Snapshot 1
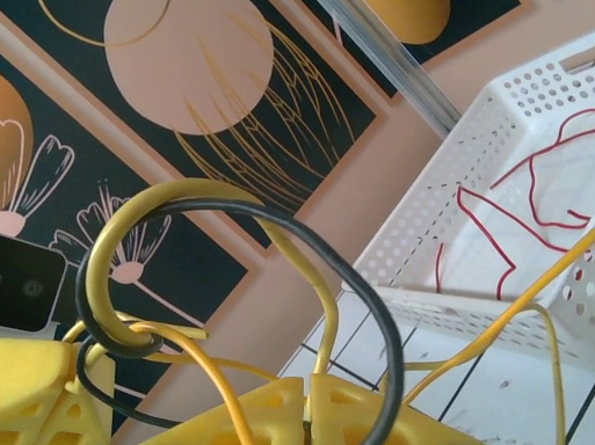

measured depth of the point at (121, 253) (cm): 64.5
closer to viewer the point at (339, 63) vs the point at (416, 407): point at (416, 407)
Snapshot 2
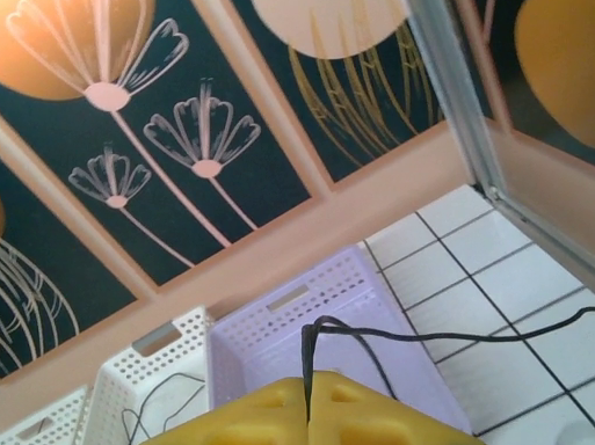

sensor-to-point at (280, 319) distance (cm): 68.1
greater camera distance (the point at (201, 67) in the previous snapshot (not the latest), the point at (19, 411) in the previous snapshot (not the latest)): point at (201, 67) in the previous snapshot (not the latest)
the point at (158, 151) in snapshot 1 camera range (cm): 67.1
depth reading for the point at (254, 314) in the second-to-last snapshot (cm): 70.5
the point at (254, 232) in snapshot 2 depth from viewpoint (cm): 77.3
